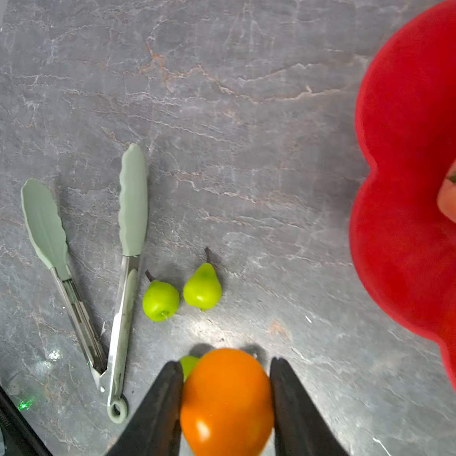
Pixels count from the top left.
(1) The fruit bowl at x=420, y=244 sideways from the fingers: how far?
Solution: I'd say 12 centimeters right.
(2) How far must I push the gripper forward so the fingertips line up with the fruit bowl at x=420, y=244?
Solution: It's 8 centimeters.
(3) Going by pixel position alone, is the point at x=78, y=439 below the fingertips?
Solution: Yes.
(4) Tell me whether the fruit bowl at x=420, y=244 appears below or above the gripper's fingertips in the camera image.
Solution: The fruit bowl at x=420, y=244 appears above the gripper's fingertips in the camera image.
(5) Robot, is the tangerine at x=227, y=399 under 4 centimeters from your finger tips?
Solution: yes
